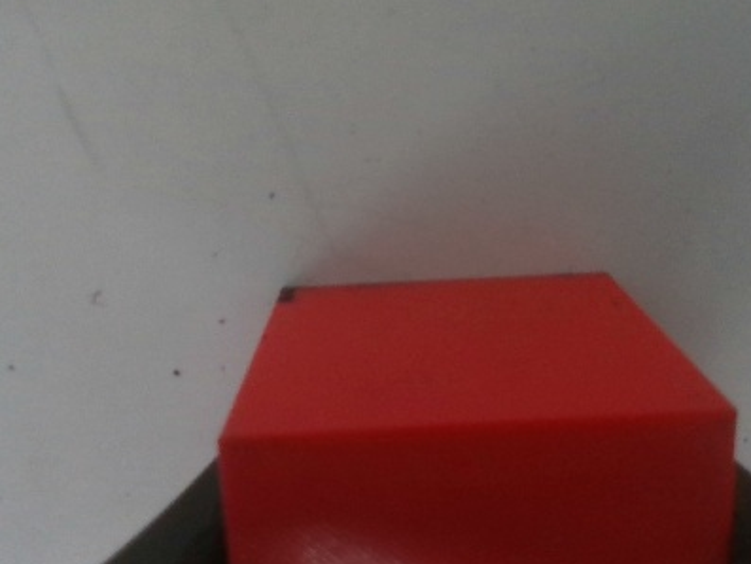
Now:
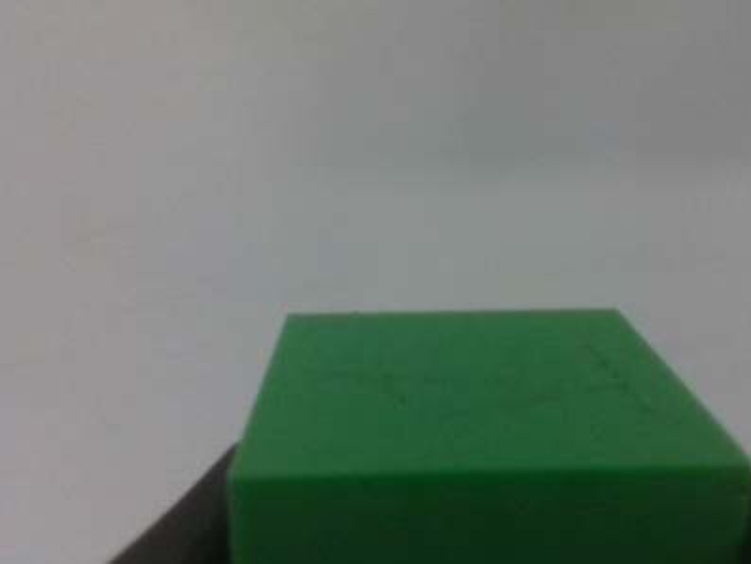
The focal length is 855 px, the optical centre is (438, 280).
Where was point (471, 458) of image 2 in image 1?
moved
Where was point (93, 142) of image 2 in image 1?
out of view
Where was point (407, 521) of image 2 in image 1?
moved
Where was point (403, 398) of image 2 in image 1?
moved
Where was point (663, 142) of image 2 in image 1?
out of view
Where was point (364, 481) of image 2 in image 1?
moved
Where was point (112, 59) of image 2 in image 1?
out of view
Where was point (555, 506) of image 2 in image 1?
moved
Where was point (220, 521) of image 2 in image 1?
on the gripper
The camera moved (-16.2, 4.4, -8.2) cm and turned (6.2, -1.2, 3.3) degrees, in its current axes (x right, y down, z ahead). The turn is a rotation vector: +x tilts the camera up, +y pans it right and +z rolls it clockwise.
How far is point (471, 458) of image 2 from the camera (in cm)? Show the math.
Same point in image 1: it moved, so can't triangulate
Estimated depth ≈ 9.2 cm
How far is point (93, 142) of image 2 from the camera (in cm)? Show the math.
Same point in image 1: out of view, so can't triangulate
Estimated depth ≈ 19.1 cm
